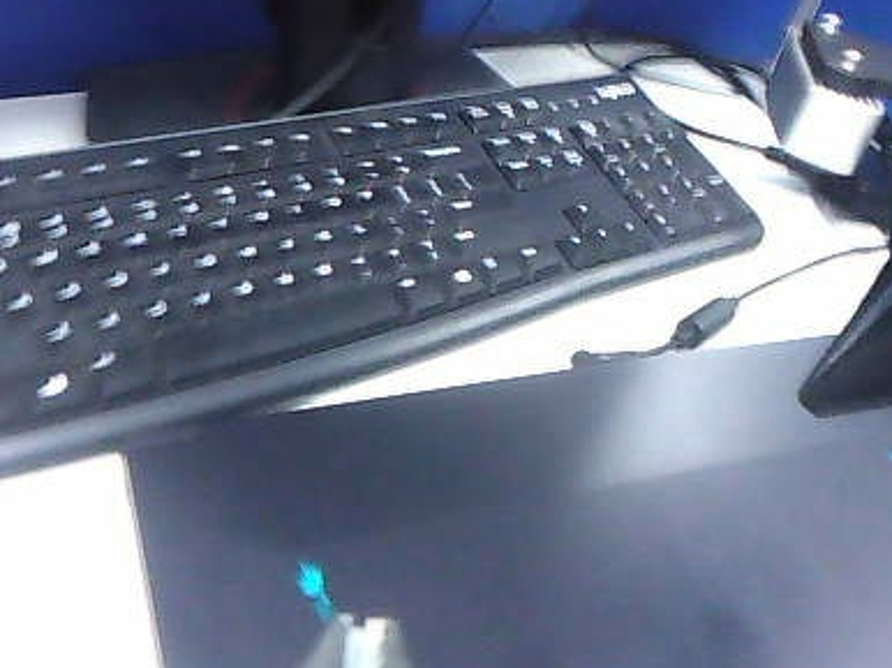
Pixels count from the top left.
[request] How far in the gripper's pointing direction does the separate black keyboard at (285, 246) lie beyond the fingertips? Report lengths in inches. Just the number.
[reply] 13
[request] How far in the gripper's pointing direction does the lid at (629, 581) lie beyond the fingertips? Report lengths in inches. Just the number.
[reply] 8
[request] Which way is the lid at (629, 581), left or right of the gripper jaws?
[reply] right
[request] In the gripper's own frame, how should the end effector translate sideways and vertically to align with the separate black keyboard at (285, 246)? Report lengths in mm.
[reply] left: 73 / down: 158
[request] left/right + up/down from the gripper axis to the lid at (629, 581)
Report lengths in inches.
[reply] right: 3 / down: 9
